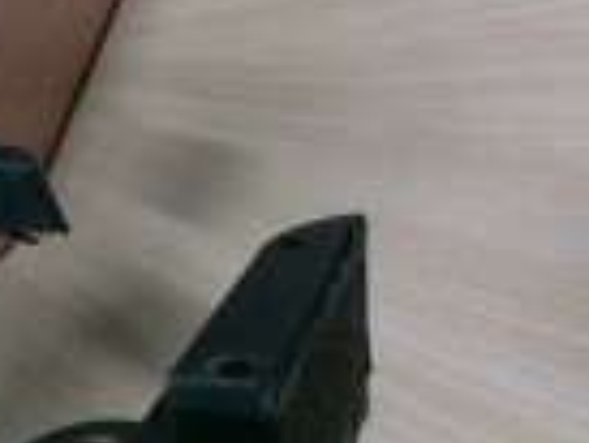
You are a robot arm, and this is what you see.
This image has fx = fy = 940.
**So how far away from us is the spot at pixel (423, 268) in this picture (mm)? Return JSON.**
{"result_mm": 201}

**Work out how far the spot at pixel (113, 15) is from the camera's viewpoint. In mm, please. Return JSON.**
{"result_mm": 418}

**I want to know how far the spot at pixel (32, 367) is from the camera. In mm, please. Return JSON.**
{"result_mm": 366}

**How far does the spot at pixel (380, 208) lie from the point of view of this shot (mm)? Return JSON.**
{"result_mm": 220}

